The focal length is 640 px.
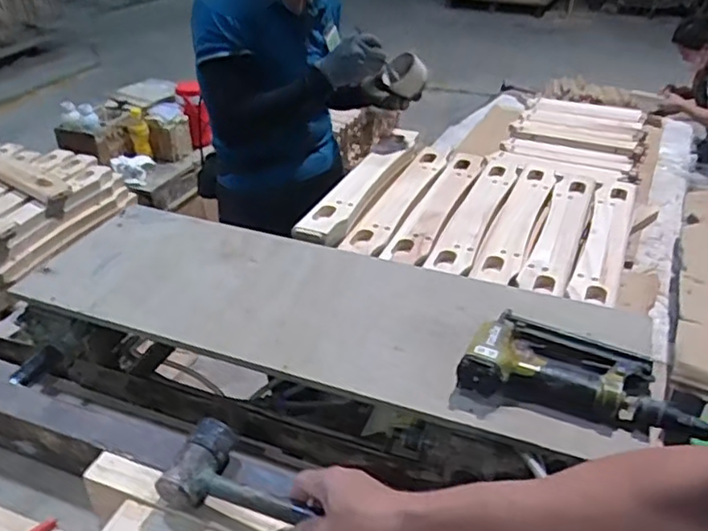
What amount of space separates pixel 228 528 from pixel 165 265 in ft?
1.32

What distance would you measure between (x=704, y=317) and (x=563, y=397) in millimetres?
511

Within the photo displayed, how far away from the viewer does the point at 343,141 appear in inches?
102.19

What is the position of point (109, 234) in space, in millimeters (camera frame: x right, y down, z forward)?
(-383, -49, 997)

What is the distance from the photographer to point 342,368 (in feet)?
2.43

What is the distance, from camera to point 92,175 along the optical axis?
151.4cm

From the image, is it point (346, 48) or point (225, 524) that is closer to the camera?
point (225, 524)

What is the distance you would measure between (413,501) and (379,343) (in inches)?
11.76

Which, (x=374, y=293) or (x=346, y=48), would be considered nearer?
(x=374, y=293)

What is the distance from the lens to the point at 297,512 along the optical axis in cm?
59.1

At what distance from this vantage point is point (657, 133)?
6.018 feet

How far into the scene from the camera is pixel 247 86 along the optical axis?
3.902ft

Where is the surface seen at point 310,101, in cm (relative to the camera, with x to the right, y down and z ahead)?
(-8.5, -31.8, 124.1)

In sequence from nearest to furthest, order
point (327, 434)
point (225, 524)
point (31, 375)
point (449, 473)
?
1. point (225, 524)
2. point (449, 473)
3. point (327, 434)
4. point (31, 375)

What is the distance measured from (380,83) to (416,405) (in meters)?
0.78

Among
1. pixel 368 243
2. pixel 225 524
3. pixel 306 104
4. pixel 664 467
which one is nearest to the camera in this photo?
pixel 664 467

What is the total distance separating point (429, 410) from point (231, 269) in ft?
1.20

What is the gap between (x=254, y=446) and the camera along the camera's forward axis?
0.82m

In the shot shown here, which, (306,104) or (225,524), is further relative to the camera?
(306,104)

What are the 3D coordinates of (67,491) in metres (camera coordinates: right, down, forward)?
(-0.339, 0.267, 0.750)

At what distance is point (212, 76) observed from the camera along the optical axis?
1203mm

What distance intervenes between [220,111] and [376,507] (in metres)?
0.93

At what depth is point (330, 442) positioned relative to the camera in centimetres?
80.1
